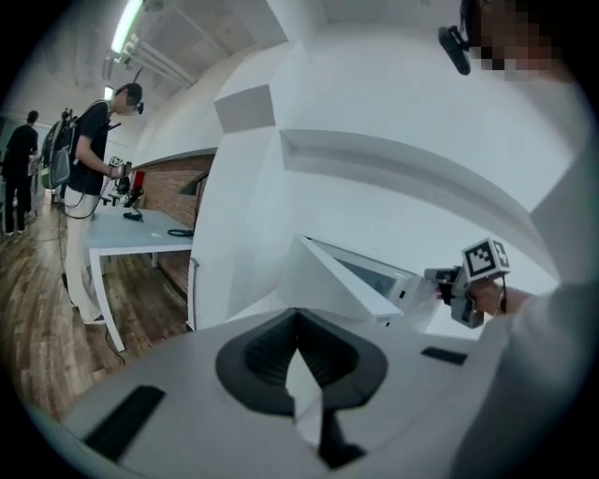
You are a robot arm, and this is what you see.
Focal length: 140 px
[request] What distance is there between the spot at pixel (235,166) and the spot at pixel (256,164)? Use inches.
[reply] 5.6
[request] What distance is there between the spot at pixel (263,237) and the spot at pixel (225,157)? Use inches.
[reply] 20.0
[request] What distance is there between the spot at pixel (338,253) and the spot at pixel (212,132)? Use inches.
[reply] 48.0
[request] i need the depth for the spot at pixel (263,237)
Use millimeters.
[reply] 768
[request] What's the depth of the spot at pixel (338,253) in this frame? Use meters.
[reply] 0.389
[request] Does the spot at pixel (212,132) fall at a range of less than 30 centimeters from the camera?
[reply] no
